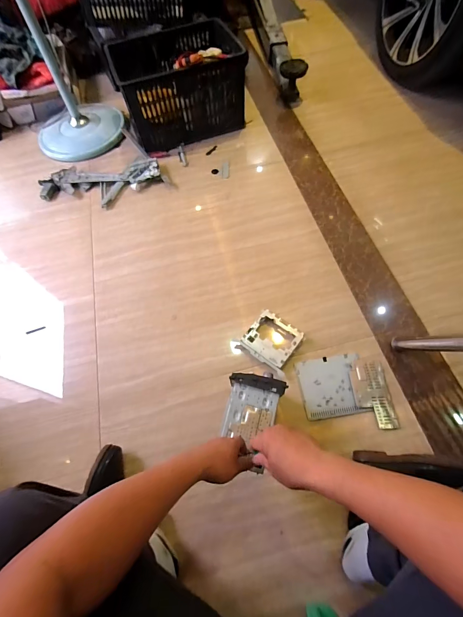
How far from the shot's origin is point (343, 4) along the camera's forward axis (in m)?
1.755

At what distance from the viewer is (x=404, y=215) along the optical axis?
1.092 metres

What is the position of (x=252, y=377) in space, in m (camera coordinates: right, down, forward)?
(0.044, 0.145, 0.633)

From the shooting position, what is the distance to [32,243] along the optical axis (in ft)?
3.812

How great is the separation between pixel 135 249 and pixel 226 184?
0.457 meters

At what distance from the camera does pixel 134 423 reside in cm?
82.0

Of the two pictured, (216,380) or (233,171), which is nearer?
(216,380)

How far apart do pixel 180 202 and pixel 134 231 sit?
8.42 inches

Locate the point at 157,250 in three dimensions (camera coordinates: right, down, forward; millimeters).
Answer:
(-259, -202, 1060)

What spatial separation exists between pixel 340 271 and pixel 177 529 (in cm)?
84.3

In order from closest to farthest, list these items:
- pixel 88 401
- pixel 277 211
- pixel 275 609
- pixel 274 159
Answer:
pixel 275 609
pixel 88 401
pixel 277 211
pixel 274 159

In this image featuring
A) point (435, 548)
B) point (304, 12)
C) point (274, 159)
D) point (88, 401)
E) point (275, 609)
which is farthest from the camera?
point (304, 12)

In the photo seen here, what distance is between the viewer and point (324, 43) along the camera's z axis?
5.875ft

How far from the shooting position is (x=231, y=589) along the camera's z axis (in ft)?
2.143

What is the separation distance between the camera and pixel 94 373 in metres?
0.881

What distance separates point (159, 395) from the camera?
846mm

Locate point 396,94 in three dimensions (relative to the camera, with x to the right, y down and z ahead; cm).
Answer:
(75.6, -97.7, 138.2)

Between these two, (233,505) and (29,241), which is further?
(29,241)

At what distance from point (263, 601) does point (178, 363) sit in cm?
56.8

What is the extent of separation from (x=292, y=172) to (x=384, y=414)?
3.099 ft

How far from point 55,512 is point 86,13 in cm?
196.4

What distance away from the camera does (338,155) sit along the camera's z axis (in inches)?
48.83

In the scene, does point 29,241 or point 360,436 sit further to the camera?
point 29,241
